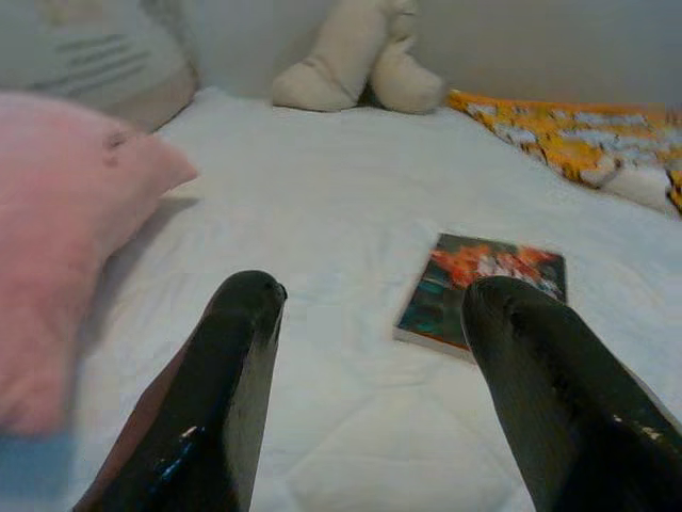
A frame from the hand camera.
Is the book at (445, 286) nearer to the camera than pixel (343, 401), or the other way round? Pixel (343, 401).
What's the depth of pixel (146, 200) in this frame (centimetres)? Approx. 44.3 centimetres.
So how far away from us is pixel (579, 248) in this picture (centimetres)? Approx. 54.2 centimetres.
